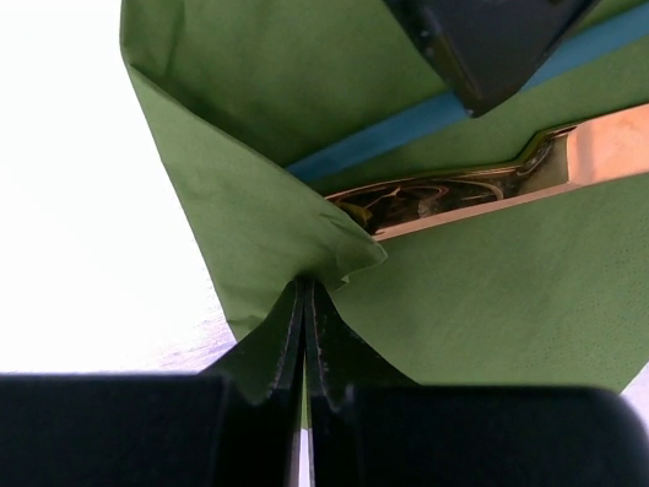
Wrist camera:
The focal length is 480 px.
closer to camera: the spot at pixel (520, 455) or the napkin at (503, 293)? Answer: the spot at pixel (520, 455)
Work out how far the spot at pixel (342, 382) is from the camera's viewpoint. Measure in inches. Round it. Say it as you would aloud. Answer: three inches
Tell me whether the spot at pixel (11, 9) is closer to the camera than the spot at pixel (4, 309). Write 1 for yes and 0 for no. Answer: 1
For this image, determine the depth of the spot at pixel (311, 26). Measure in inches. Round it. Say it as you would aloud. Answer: five inches
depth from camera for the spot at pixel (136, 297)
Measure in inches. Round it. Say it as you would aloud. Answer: six inches
